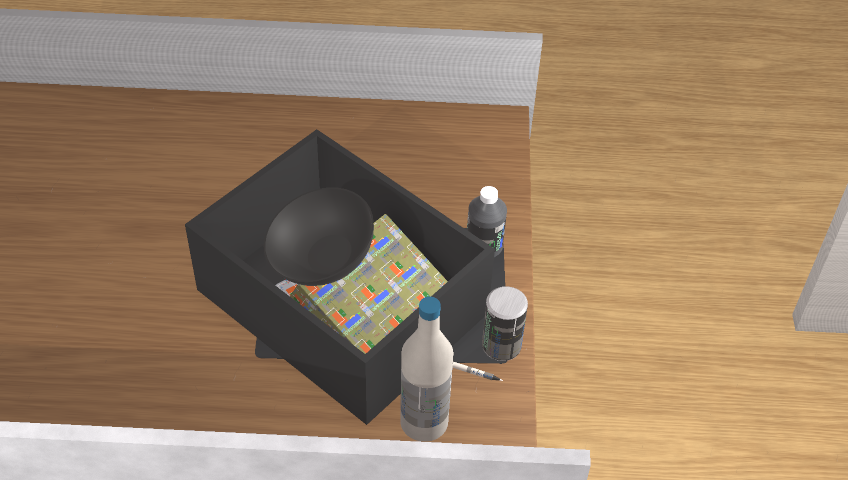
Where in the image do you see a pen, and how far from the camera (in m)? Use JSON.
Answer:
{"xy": [475, 371], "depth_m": 1.968}

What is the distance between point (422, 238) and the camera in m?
2.04

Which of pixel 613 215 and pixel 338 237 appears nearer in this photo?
pixel 338 237

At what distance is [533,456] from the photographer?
135.8cm

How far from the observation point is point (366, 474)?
4.551 feet

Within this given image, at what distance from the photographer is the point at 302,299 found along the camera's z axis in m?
1.96

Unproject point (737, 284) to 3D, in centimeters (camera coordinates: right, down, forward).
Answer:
(77.0, 10.9, 297.1)

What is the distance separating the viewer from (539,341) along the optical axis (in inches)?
111.95

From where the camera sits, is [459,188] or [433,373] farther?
[459,188]

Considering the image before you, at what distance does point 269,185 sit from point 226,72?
0.41 metres

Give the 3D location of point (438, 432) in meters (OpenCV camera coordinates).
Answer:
(0.023, 0.300, 1.884)

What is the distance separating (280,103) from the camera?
7.821 ft

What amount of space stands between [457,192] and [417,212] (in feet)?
0.82

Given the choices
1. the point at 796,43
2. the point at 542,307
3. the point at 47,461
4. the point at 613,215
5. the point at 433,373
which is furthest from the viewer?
the point at 796,43

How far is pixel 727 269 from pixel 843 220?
1.512ft

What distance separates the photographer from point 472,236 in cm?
194.5

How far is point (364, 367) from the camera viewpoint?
1.79 m

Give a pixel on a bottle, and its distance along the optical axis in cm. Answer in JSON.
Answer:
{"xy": [488, 218], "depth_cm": 206.2}

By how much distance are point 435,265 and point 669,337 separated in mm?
994
